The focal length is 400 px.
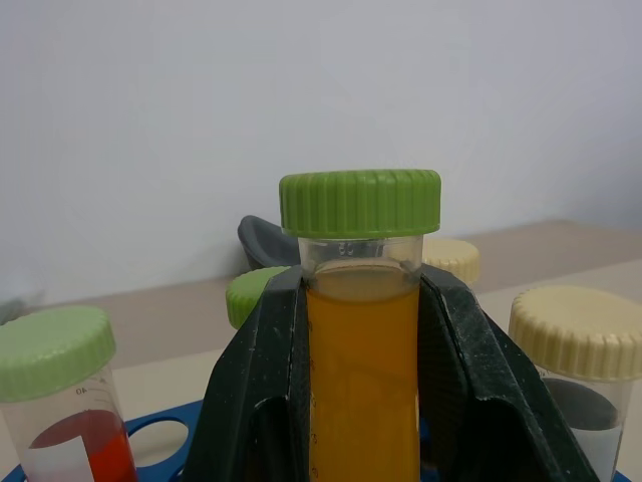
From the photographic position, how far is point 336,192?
6.8 cm

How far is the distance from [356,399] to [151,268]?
47.0 centimetres

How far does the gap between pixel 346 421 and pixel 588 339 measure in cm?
7.1

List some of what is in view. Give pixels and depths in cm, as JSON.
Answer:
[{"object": "orange tube", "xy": [361, 382], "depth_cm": 7.9}]

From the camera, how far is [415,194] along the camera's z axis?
6.8cm

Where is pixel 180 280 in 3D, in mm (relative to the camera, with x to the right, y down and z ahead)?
(-181, 48, 509)

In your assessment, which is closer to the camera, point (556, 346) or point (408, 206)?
point (408, 206)

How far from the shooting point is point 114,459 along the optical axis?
13.3 cm

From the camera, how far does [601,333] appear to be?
0.105m

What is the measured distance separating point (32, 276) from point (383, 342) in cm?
51.1

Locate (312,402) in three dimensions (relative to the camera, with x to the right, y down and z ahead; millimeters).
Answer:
(-2, 34, 84)

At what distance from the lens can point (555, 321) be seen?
0.365 ft

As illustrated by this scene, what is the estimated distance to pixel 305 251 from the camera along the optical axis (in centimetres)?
8.0

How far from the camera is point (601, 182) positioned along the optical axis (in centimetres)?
80.1

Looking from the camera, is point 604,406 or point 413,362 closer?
point 413,362

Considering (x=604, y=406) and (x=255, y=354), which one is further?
(x=604, y=406)

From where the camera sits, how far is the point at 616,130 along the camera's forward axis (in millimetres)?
793

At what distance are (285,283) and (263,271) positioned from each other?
6.5 cm
